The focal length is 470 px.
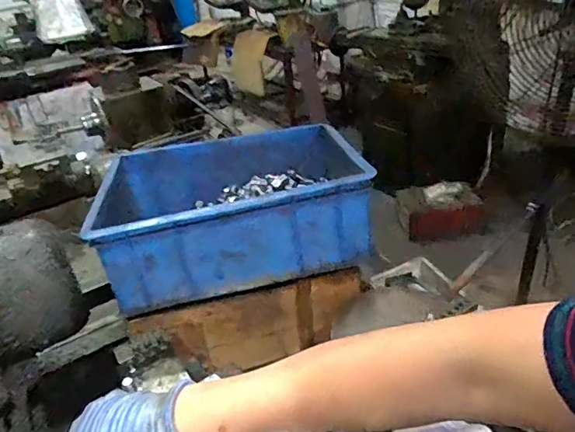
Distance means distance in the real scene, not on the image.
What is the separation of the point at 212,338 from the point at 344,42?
7.215ft

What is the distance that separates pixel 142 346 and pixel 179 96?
953 mm

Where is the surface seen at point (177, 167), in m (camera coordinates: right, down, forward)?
(-0.203, -0.090, 0.871)

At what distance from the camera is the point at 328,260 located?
2.292ft

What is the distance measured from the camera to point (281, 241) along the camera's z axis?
663 millimetres

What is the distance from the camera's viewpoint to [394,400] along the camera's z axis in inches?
12.51

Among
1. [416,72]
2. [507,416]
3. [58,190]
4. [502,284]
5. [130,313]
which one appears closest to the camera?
[507,416]

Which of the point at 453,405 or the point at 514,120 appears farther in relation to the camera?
the point at 514,120

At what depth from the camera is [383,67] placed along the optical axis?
2541mm

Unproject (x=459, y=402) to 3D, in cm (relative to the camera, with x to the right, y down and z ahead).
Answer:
(11.1, 12.1, 30.5)

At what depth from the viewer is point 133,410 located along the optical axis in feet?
1.220

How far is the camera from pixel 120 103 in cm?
129.3

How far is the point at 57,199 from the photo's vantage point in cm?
124.4

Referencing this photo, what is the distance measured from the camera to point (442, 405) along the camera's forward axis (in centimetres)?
31.0

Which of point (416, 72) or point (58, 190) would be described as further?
point (416, 72)

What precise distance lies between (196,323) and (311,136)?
38.9 centimetres

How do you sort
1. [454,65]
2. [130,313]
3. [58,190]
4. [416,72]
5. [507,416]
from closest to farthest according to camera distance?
[507,416] < [130,313] < [58,190] < [454,65] < [416,72]

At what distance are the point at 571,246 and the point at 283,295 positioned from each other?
2.009 m

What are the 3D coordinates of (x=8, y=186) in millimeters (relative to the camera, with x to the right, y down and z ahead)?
(-712, -76, 1203)

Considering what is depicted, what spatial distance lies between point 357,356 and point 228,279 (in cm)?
37.4

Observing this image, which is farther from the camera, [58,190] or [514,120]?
[514,120]

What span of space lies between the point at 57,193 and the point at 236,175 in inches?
23.12

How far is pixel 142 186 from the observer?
2.821 ft
